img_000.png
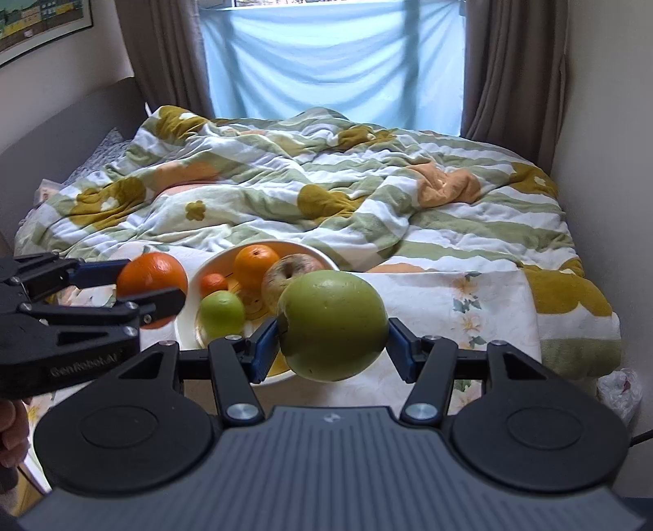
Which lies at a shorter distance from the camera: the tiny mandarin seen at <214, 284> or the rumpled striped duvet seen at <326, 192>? the tiny mandarin
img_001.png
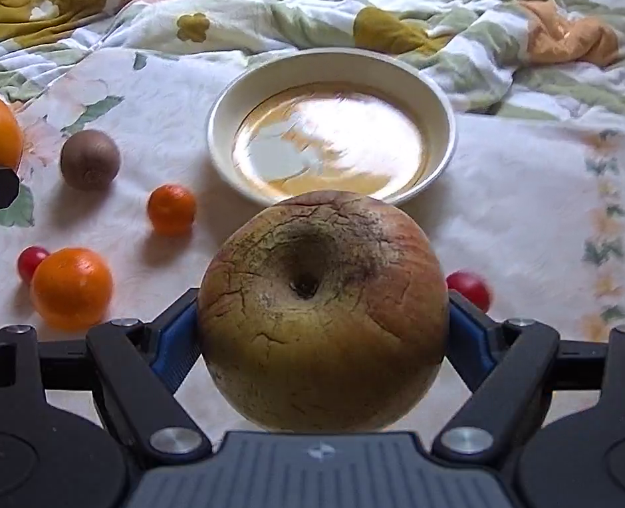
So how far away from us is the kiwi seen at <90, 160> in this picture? 36.1 centimeters
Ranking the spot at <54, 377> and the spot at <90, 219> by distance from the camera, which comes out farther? the spot at <90, 219>
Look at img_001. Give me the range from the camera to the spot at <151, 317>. 32.1 centimeters
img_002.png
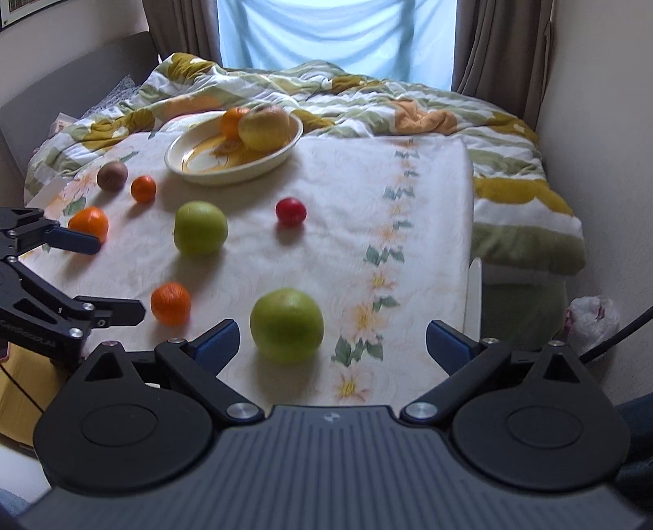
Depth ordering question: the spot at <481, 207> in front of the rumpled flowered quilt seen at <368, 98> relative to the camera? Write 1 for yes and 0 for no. 1
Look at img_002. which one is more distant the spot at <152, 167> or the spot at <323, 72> the spot at <323, 72>
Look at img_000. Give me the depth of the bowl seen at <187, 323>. 31.5 centimeters
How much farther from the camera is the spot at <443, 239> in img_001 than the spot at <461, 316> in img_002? 13.1 centimeters
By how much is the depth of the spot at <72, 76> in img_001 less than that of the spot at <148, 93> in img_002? 53.7 centimeters
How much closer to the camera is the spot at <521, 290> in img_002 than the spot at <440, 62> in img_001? 17.3 centimeters
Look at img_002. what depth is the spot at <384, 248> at 28.3 centimeters
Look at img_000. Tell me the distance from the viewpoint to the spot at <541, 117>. 97.9 centimeters
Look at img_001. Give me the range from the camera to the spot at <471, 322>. 10.9 centimeters
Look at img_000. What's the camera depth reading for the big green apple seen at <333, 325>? 11.1 centimeters
